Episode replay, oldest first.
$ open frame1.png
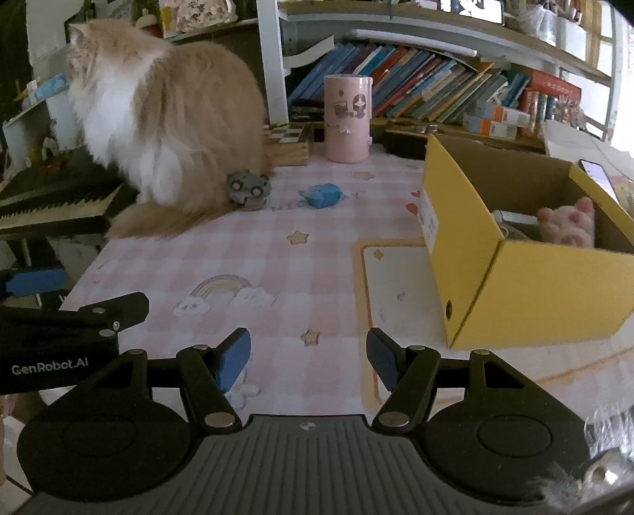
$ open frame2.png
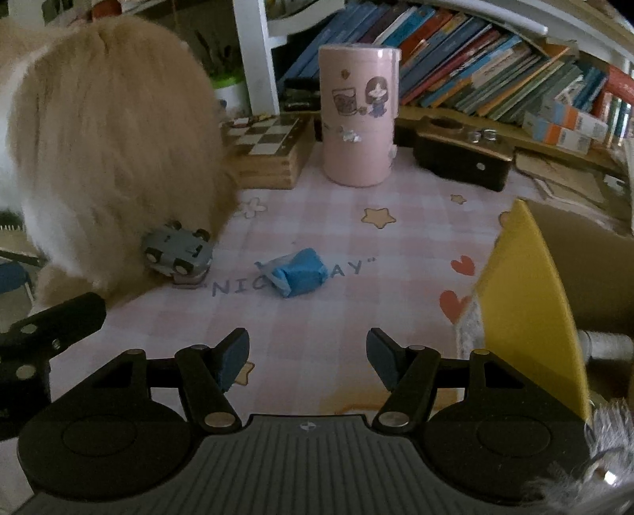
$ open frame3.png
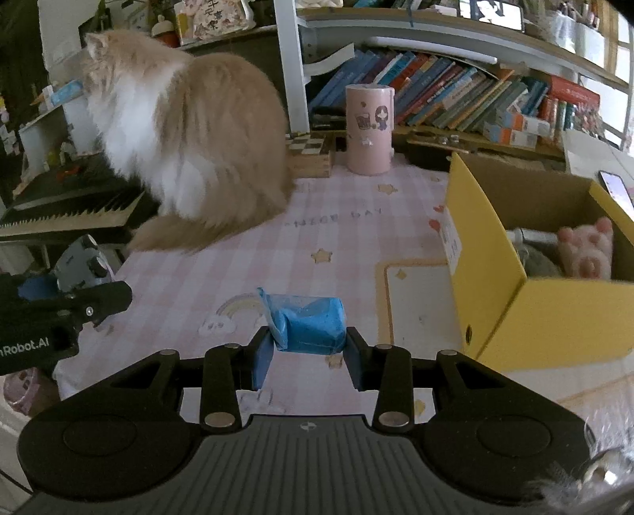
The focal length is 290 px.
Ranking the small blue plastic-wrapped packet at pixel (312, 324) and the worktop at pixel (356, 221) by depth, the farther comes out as the worktop.
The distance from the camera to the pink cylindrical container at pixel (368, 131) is 461 mm.
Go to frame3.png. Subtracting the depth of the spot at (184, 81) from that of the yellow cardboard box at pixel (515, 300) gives -155 mm.
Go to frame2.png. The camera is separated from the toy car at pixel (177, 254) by 225 mm.
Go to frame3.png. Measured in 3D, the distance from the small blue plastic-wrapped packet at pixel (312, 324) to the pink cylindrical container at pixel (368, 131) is 426 mm.
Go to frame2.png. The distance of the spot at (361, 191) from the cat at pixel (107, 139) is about 263 mm.
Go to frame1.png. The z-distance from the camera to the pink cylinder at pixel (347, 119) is 463 mm.
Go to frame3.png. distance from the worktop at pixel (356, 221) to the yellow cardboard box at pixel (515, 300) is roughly 271 mm
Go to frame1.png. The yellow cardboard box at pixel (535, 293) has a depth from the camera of 168 mm.
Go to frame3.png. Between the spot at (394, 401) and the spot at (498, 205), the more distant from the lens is the spot at (498, 205).
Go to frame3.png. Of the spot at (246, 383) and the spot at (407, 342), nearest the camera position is the spot at (246, 383).
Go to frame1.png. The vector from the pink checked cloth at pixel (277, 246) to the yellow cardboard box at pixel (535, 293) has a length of 269 mm.
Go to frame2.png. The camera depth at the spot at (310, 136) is 391 mm.
